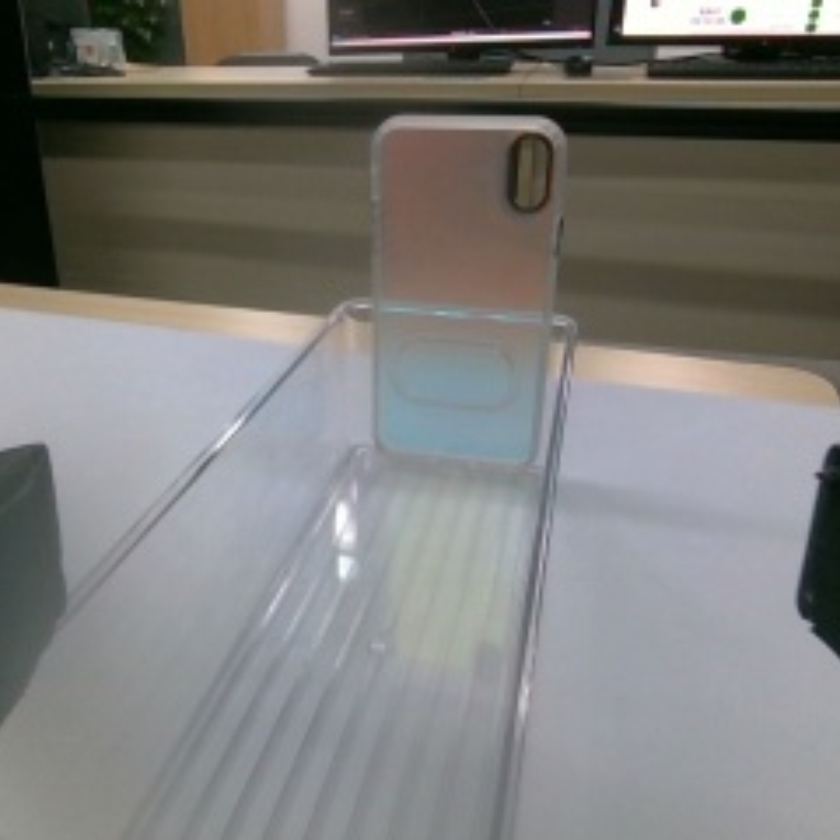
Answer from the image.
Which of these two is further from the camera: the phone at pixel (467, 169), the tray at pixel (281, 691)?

Comparing the tray at pixel (281, 691) and the phone at pixel (467, 169), the more distant object is the phone.

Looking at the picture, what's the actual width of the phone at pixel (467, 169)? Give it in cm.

The breadth of the phone at pixel (467, 169) is about 7.4 cm.

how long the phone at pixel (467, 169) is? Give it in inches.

The length of the phone at pixel (467, 169) is about 5.6 in.

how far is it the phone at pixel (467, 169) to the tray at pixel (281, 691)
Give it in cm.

The estimated distance from the tray at pixel (281, 691) to the phone at pixel (467, 169) is 19.8 cm.

